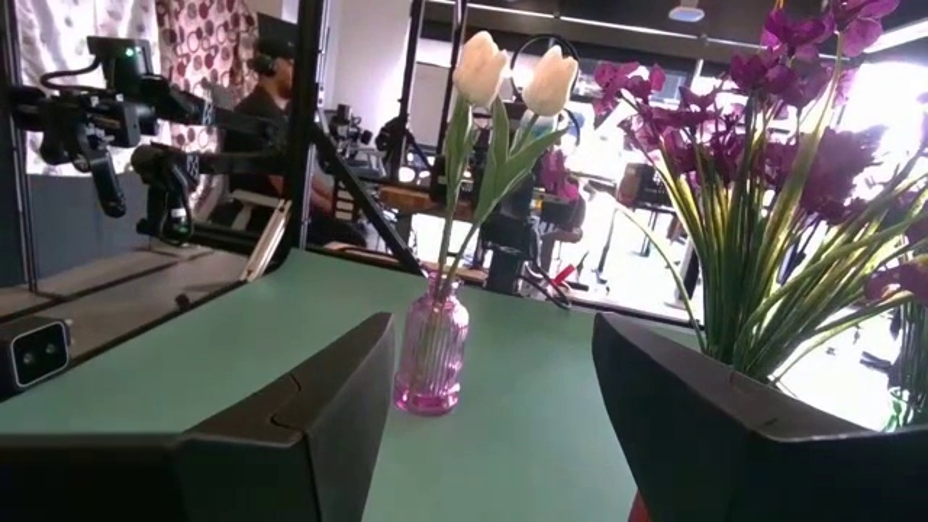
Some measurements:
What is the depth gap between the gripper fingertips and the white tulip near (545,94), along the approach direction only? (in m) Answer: 0.269 m
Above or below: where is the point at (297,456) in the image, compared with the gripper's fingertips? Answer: below
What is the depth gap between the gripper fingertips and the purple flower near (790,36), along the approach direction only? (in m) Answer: 0.158 m
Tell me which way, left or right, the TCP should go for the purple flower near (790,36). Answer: right
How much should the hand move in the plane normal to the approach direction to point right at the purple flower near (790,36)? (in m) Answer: right: 0.151 m; up: 0.076 m
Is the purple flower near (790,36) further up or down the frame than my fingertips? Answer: up
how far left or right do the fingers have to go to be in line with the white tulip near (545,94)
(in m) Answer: right: 0.050 m
